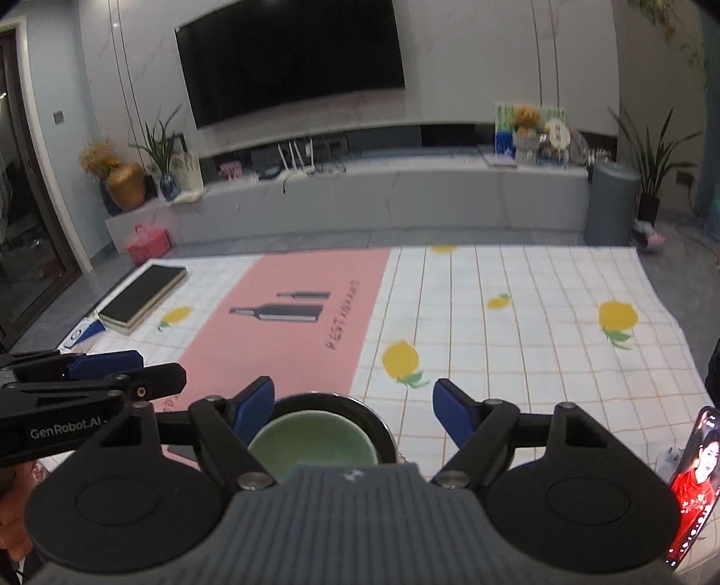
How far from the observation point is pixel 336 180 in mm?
1538

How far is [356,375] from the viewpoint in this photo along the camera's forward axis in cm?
41.1

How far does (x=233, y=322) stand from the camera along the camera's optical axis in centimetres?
53.7

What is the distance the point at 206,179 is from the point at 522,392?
216.0 centimetres

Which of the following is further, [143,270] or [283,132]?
[283,132]

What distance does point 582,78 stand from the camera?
3.634 feet

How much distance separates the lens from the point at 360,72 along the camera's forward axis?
1.32 meters

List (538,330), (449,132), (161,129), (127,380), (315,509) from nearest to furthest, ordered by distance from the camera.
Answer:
(315,509) < (127,380) < (538,330) < (449,132) < (161,129)

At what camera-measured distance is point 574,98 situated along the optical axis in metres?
1.19

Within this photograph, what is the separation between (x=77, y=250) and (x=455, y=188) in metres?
2.65

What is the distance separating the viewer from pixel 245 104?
1503 mm

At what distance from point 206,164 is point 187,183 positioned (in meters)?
0.18

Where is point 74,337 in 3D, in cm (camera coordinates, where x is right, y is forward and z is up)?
(-58.8, 52.3, -7.2)

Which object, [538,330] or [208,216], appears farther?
[208,216]

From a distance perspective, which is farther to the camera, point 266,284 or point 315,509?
point 266,284

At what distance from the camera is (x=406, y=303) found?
510mm

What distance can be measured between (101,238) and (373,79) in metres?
2.33

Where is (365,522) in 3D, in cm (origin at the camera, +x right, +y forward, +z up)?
(0.2, 4.5, -3.5)

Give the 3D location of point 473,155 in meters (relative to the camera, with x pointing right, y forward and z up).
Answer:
(0.617, 1.557, 0.770)

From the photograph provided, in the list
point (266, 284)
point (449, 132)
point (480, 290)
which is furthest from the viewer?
point (449, 132)

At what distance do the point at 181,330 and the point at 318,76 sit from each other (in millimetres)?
1420

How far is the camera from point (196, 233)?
6.181 feet

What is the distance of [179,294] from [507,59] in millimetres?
1687
